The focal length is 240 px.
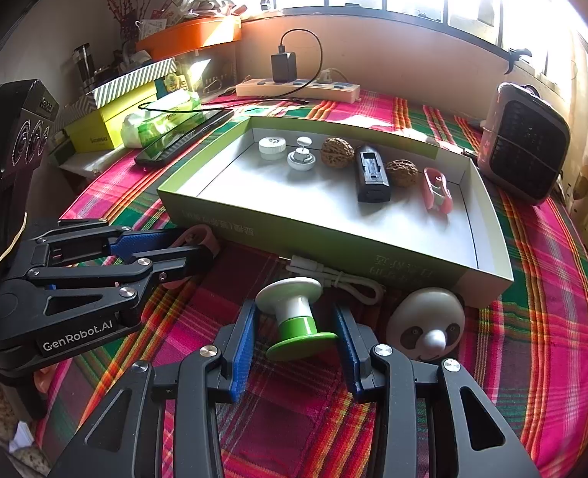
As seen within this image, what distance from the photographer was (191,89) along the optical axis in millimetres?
450

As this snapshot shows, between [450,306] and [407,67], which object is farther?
[407,67]

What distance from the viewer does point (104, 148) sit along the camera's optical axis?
342 mm

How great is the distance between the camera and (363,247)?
4.51 inches

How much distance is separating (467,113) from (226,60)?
0.610 metres

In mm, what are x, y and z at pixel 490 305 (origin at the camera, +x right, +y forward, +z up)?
(136, 116, -44)

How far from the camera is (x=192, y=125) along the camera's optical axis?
0.308 meters

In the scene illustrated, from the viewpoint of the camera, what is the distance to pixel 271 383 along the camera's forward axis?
10.2 cm

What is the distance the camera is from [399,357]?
7.1cm

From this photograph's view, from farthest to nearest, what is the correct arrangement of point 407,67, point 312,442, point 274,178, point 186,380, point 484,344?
point 407,67, point 274,178, point 484,344, point 312,442, point 186,380

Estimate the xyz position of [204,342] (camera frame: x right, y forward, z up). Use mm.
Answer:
(-50, 116, -57)

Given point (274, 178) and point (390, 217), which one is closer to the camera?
point (390, 217)

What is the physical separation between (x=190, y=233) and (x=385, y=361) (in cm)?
13.9

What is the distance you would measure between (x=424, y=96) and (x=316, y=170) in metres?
0.429

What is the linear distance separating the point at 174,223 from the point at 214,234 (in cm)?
4.2

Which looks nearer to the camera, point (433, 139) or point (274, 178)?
point (274, 178)

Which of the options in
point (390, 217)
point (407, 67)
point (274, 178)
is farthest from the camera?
point (407, 67)

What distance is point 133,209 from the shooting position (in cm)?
19.9

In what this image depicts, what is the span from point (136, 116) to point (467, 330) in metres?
0.467

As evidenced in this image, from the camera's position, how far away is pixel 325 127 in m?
0.218

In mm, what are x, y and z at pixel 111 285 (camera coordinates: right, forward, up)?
(-82, 81, -20)

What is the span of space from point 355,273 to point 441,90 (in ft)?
1.715

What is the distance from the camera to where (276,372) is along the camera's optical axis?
105mm
